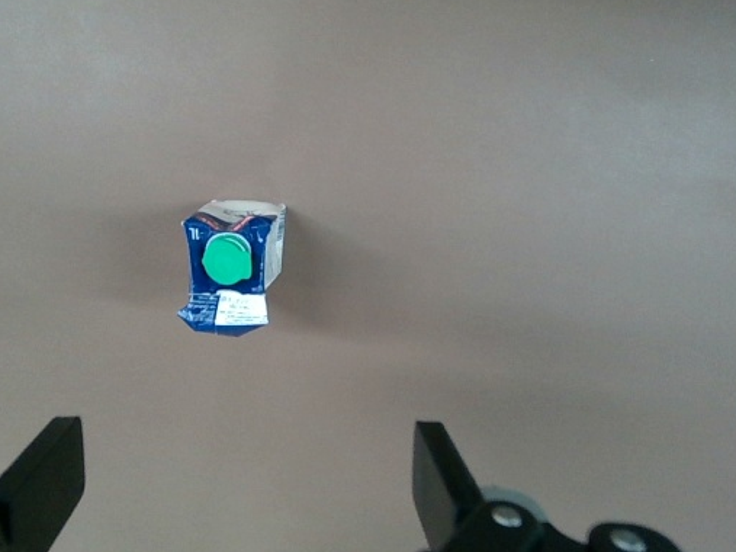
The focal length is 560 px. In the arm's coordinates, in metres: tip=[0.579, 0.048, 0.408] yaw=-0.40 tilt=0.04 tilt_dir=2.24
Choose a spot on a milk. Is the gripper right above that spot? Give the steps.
Milk: at (231, 269)
Going straight down, the gripper lands at: (290, 250)
Error right in the picture: about -0.034 m
Error up in the picture: about 0.013 m (as if seen from straight overhead; perspective puts the point's pixel below the landing spot)
Picture right, in the arm's axes = (cos(yaw), sin(yaw)) = (cos(-0.40), sin(-0.40)) = (0.921, -0.389)
Picture up, in the arm's axes = (-sin(yaw), cos(yaw)) = (0.389, 0.921)
Move = error right * picture right + error up * picture up = -0.034 * (0.921, -0.389) + 0.013 * (0.389, 0.921) = (-0.026, 0.025) m
Goal = tip + move = (0.579, 0.048) + (-0.026, 0.025) = (0.553, 0.073) m
Length of the move = sqrt((-0.026)^2 + 0.025^2) = 0.036 m
Lined up (within 0.02 m)? 0.036 >= 0.02, so no
